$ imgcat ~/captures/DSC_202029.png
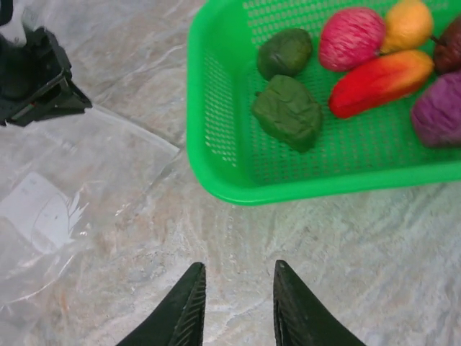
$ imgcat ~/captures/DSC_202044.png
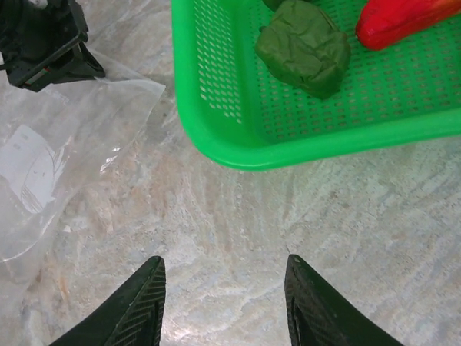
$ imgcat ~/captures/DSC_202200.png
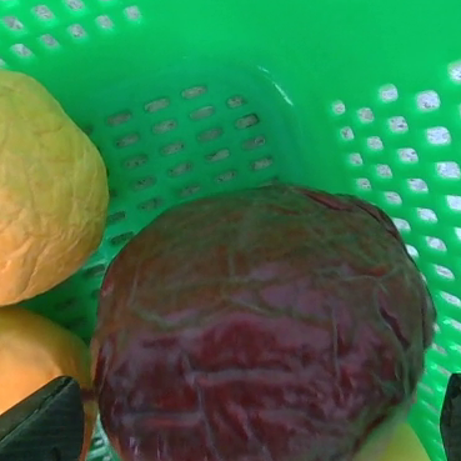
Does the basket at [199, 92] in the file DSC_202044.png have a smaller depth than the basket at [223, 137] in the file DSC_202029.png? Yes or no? Yes
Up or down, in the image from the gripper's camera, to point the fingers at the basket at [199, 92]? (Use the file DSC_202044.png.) up
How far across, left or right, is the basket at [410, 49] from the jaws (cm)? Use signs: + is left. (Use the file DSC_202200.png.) -2.7
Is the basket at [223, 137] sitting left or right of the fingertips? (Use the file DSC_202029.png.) left
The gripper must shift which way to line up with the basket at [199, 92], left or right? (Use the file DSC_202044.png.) left
